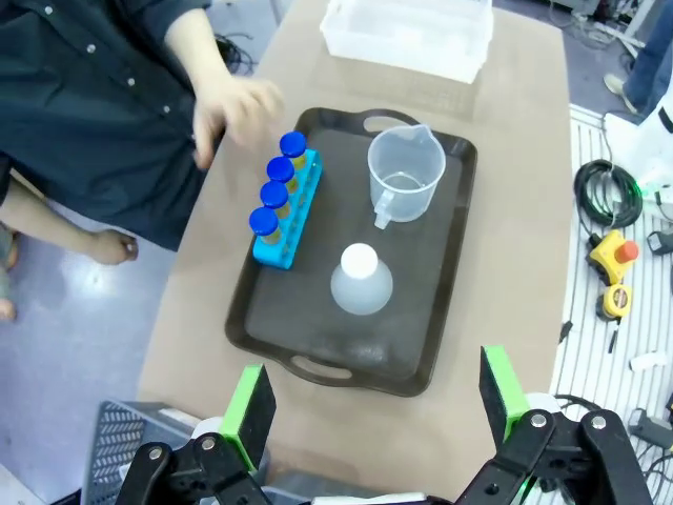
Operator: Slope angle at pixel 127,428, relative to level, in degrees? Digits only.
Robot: 88
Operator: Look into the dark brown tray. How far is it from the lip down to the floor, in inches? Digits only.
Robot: 1.1
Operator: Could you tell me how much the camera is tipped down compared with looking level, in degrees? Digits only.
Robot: 73
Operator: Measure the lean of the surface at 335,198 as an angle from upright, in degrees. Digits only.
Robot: 89
